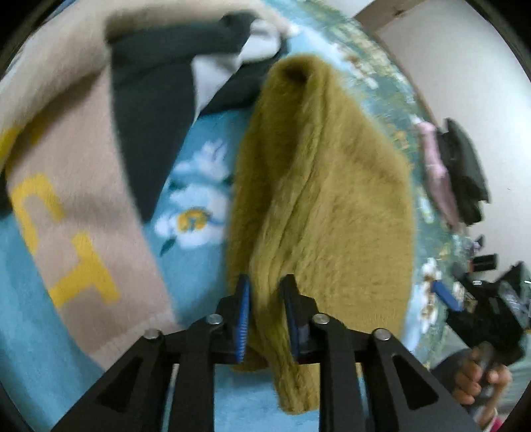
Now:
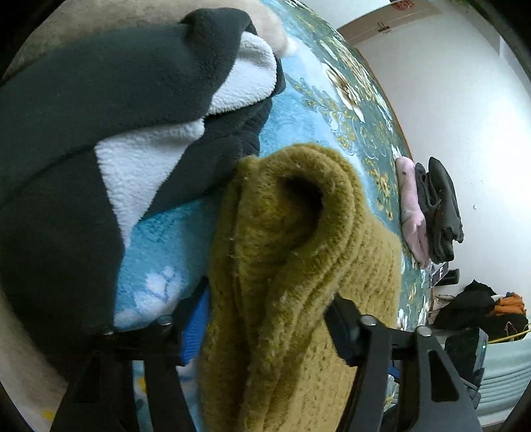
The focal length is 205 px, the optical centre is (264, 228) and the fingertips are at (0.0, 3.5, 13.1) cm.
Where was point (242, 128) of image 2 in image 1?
[262, 72]
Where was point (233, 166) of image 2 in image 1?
[259, 90]
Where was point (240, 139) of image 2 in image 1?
[262, 77]
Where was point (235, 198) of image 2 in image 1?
[259, 100]
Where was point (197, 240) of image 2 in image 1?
[238, 130]
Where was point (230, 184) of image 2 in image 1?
[256, 97]
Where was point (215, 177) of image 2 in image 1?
[248, 94]
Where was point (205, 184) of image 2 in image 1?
[243, 98]
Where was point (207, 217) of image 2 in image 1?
[244, 119]
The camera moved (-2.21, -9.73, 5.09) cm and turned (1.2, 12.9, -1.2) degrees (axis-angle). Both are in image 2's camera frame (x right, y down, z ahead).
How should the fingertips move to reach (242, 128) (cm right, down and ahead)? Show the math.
Same point in image 1: (262, 72)
Lens distortion: too large to triangulate
Depth by eye ≈ 11.4 cm
Right of the camera ≈ -1.4 cm
Down from the camera ≈ -6.1 cm
From the fingertips = (right, down, depth) − fingertips = (-1.4, -6.1, 11.4) − (0.0, 3.5, 13.1) = (-1.4, -9.6, -1.7) cm
Between the fingers? no
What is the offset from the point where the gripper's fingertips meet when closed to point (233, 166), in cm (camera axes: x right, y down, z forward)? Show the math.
Same point in image 1: (259, 90)
Lens distortion: too large to triangulate
Depth by eye ≈ 11.3 cm
Right of the camera = (x − centre x) × depth ÷ focal length = (233 − 264) × 11.3 ÷ 205 = -1.7 cm
Down from the camera = (y − centre y) × depth ÷ focal length = (166 − 228) × 11.3 ÷ 205 = -3.4 cm
From the fingertips = (right, down, depth) − fingertips = (-1.7, -3.4, 11.3) − (0.0, 3.5, 13.1) = (-1.7, -6.9, -1.8) cm
Between the fingers? no
